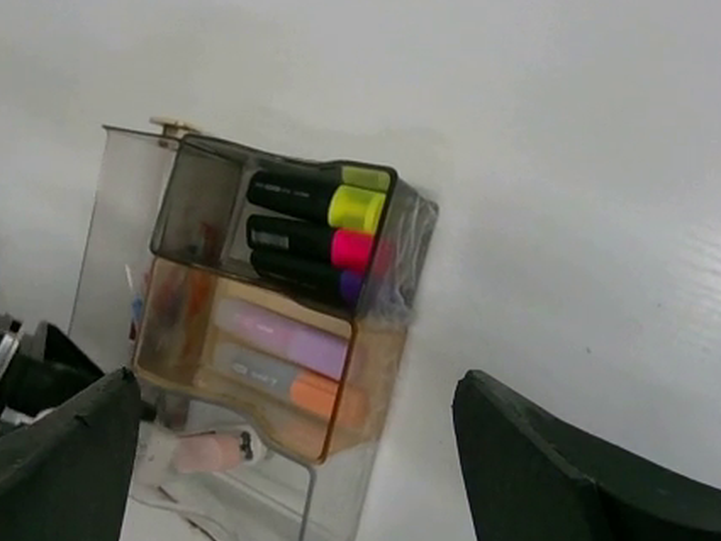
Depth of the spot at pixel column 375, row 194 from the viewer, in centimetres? Approx. 39.8 cm.
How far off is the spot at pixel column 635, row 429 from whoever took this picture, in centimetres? Approx. 33.1 cm.
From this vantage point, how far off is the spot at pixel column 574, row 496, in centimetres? Approx. 8.6 cm.
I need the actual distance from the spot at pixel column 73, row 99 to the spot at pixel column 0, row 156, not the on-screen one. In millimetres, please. Approx. 121 mm.
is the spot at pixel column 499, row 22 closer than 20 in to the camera Yes.
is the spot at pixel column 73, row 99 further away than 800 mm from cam No.
